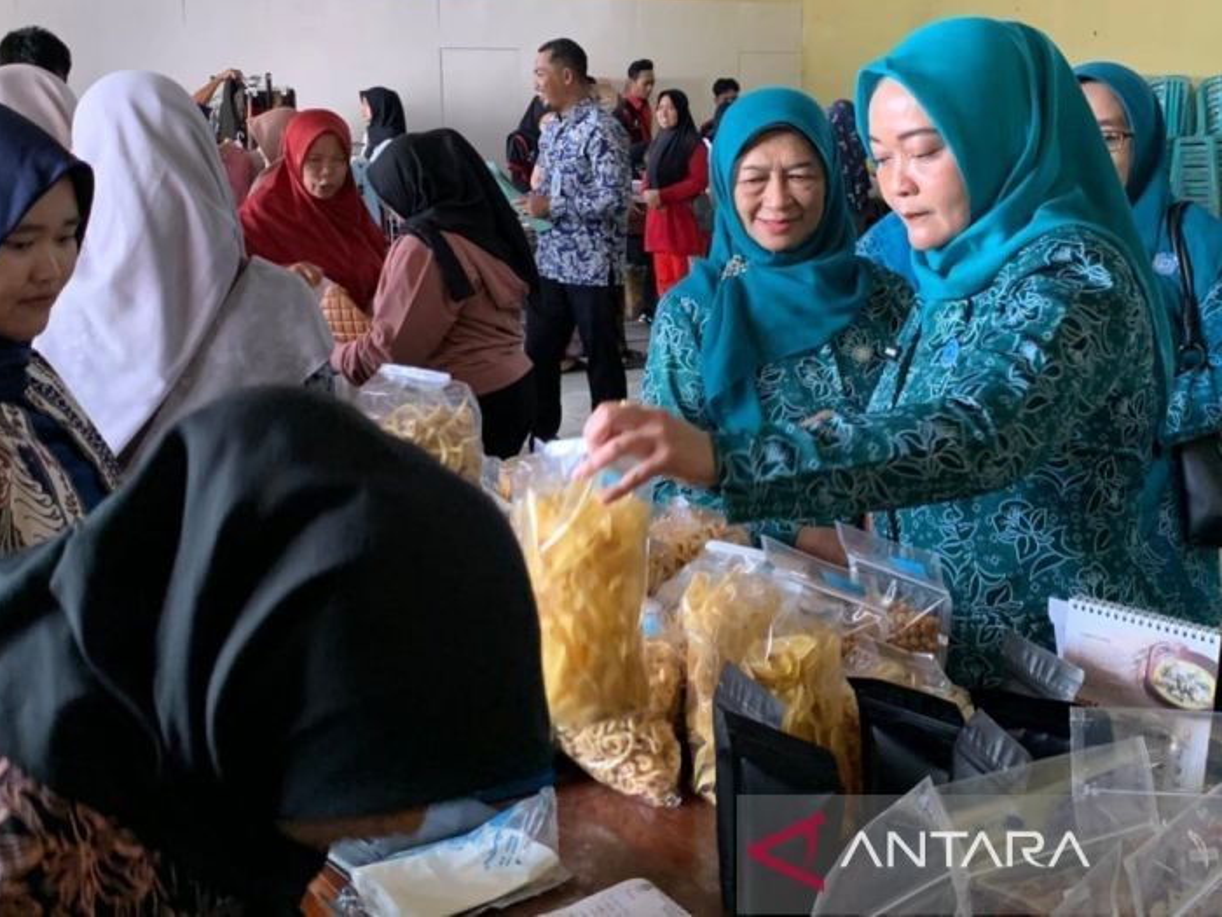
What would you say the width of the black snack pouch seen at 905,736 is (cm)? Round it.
13 cm
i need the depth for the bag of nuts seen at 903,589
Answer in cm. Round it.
229 cm
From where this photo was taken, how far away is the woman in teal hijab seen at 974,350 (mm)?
2202 mm
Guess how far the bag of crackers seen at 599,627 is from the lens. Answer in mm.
2094 mm
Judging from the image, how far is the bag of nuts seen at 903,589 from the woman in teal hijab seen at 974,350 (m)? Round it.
0.31 m
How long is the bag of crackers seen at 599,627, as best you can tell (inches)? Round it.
16 in
